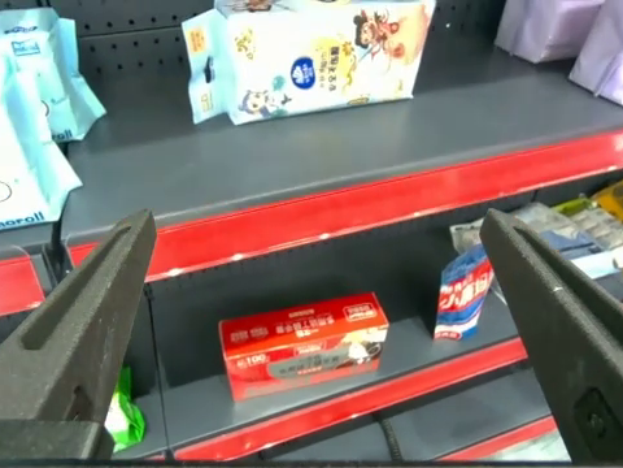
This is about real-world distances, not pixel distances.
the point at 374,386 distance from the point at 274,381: 16 cm
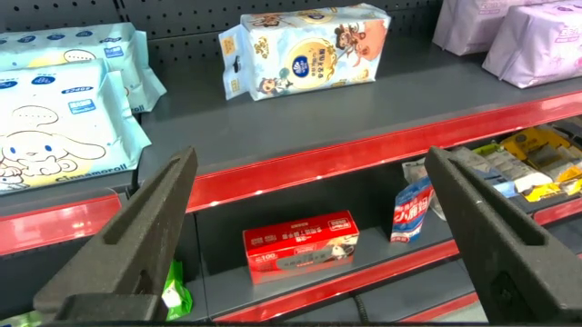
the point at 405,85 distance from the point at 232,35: 28 cm
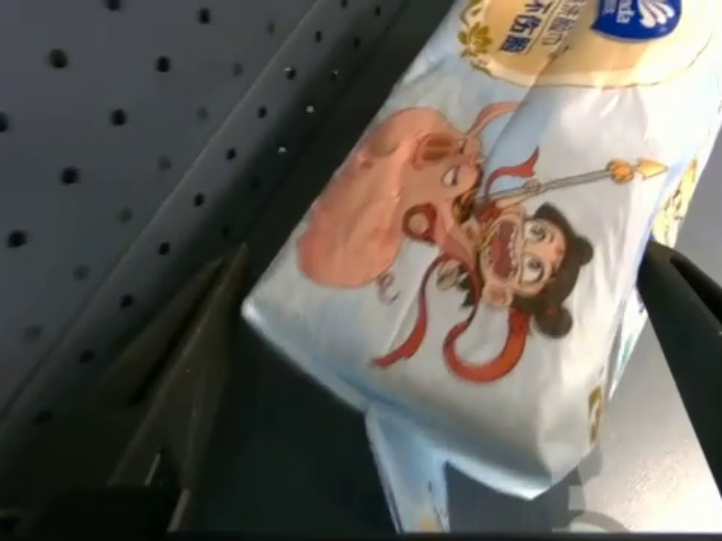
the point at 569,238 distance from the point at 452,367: 4 cm
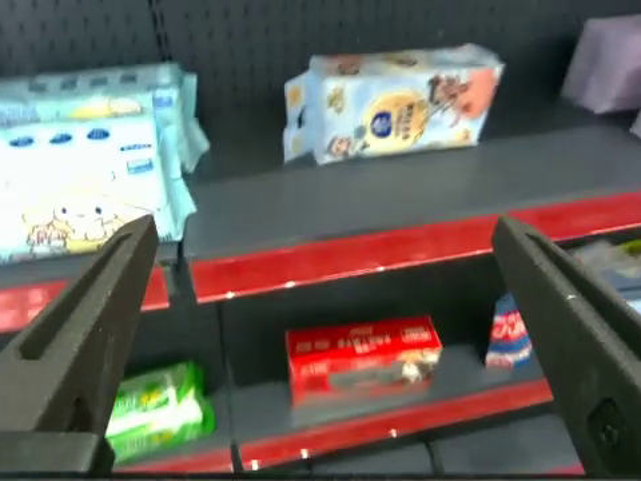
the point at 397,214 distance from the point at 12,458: 43 cm
